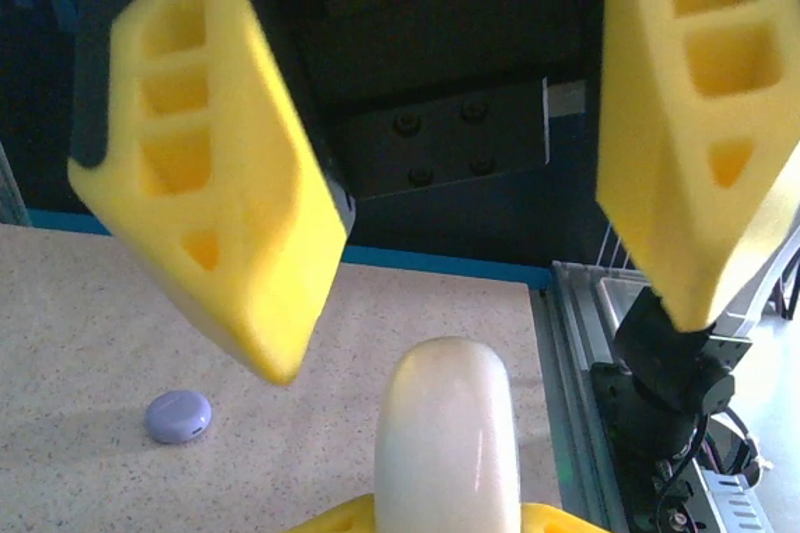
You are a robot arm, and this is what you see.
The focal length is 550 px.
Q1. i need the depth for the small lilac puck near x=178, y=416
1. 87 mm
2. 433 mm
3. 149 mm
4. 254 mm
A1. 2. 433 mm

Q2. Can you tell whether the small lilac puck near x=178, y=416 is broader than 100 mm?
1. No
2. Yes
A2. 1. No

